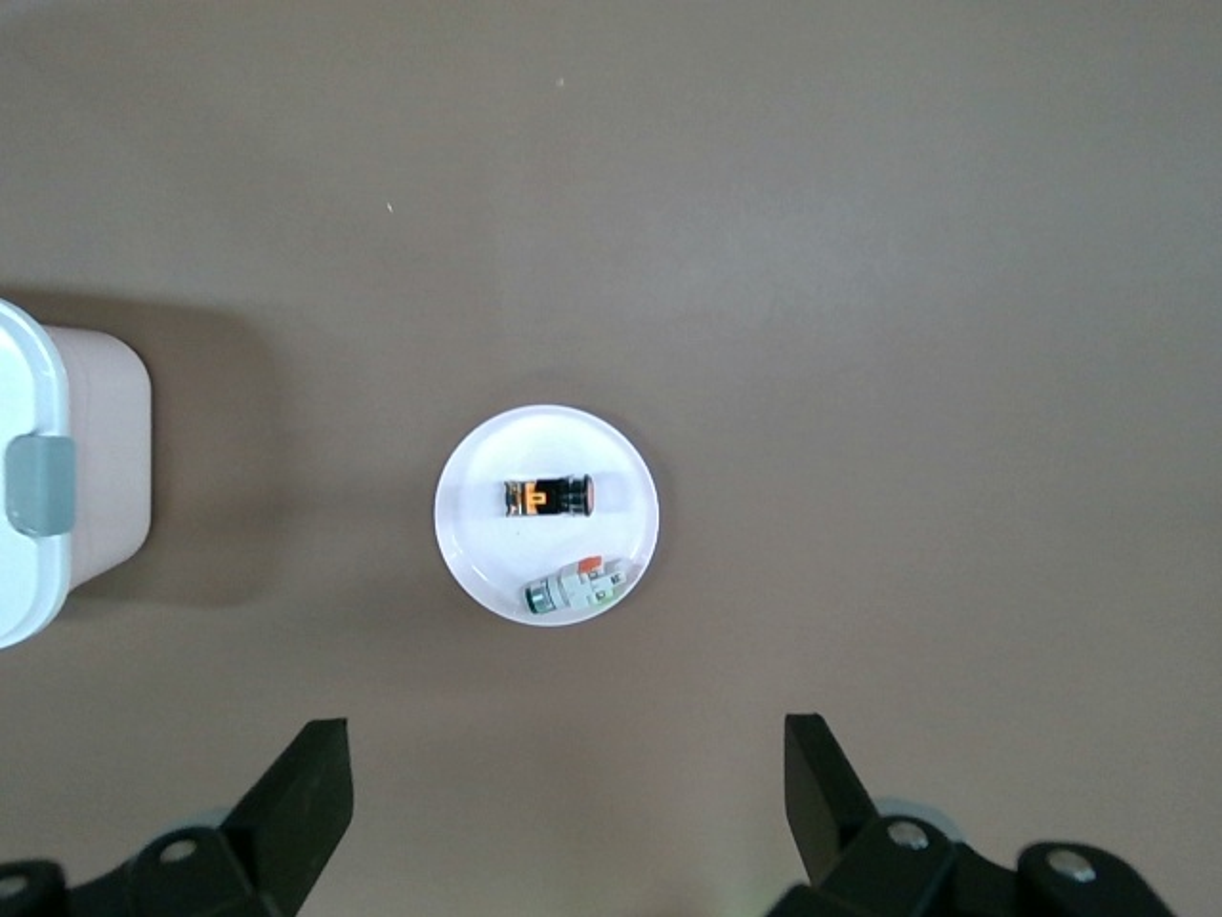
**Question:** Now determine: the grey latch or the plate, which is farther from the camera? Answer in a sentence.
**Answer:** Between the grey latch and the plate, the greater distance from the camera belongs to the plate.

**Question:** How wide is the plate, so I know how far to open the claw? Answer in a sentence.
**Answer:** The breadth of the plate is about 18.3 centimetres.

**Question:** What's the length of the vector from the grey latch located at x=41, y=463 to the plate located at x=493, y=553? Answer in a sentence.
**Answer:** The distance of the grey latch located at x=41, y=463 from the plate located at x=493, y=553 is about 31.8 centimetres.

